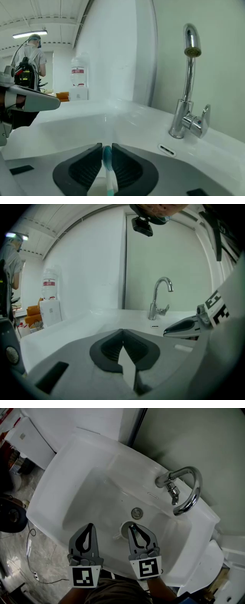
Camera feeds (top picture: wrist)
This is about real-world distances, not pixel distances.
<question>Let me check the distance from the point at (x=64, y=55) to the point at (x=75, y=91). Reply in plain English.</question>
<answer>Roughly 141.5 inches.</answer>
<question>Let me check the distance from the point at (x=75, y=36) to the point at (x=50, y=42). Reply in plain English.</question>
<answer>Roughly 69.5 inches.</answer>
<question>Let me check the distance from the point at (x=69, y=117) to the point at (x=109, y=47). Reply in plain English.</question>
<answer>Roughly 24.1 inches.</answer>
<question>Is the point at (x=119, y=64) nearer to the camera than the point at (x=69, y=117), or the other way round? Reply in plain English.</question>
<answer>The point at (x=69, y=117).</answer>
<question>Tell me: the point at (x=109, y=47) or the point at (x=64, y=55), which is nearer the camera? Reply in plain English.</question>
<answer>Closer: the point at (x=109, y=47)</answer>
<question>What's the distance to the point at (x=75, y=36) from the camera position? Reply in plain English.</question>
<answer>Roughly 90.1 inches.</answer>
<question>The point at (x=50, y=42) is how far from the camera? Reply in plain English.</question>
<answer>About 100.1 inches from the camera.</answer>
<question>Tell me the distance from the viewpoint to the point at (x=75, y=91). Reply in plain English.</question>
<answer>The depth is 43.0 inches.</answer>
